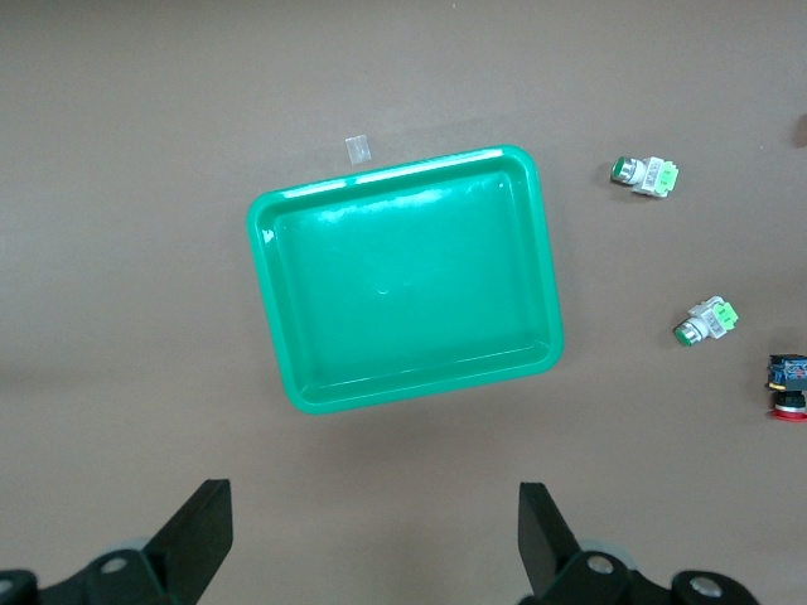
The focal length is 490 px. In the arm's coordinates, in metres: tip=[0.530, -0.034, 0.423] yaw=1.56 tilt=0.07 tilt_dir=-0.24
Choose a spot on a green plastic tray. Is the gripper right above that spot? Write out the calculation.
Green plastic tray: at (407, 277)
Where the gripper would land: (405, 301)
Gap right in the image ~ 0.004 m
Gap up in the image ~ 0.028 m
Image right, in the arm's axes = (cos(yaw), sin(yaw)) = (cos(1.56), sin(1.56)) = (0.011, 1.000)
Image up, in the arm's axes = (-sin(yaw), cos(yaw)) = (-1.000, 0.011)
Move = gap right * image right + gap up * image up = 0.004 * (0.011, 1.000) + 0.028 * (-1.000, 0.011) = (-0.028, 0.004) m
Goal = tip + move = (0.530, -0.034) + (-0.028, 0.004) = (0.502, -0.030) m
Length of the move = sqrt((-0.028)**2 + 0.004**2) = 0.028 m
Lined up (within 0.02 m)? 0.028 >= 0.02, so no
